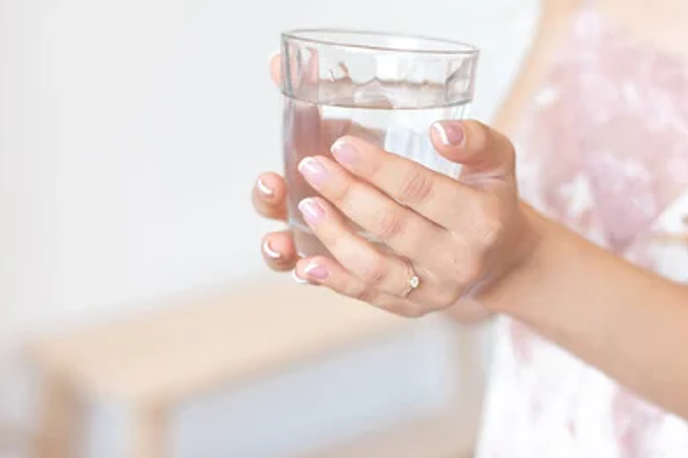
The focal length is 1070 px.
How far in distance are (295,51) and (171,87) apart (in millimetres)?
1363

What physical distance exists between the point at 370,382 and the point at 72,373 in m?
0.78

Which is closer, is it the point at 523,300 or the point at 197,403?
the point at 523,300

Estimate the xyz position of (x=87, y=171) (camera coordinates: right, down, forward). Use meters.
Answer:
(-0.43, -0.10, 1.84)

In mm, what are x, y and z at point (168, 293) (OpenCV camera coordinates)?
(-326, 120, 2013)

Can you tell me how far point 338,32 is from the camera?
654 millimetres

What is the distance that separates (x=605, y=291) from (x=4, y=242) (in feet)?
4.51

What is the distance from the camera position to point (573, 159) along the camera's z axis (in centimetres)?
85

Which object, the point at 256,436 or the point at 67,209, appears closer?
the point at 67,209

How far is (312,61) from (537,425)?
425 mm

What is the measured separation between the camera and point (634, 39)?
827mm

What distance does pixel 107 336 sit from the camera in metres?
1.88

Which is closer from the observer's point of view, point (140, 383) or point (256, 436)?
point (140, 383)

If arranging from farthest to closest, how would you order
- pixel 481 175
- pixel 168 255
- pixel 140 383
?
pixel 168 255 > pixel 140 383 > pixel 481 175

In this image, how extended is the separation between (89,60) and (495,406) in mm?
1132

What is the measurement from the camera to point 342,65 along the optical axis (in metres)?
0.56

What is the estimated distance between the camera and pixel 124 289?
1954 mm

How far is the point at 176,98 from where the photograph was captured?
1913 mm

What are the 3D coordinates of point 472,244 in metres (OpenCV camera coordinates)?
(0.06, 0.01, 0.52)

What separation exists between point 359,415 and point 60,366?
771 mm

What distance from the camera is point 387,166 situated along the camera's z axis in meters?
0.49

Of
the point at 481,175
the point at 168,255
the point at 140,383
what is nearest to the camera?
the point at 481,175

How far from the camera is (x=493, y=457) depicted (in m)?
0.89
